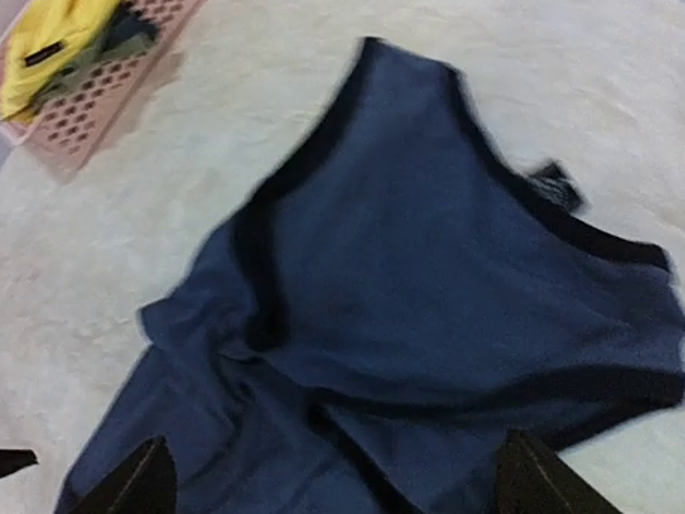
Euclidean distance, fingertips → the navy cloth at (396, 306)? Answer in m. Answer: 0.230 metres away.
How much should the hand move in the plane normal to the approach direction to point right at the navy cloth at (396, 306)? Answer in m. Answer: It's 0.042 metres right and 0.106 metres down in the gripper's frame.
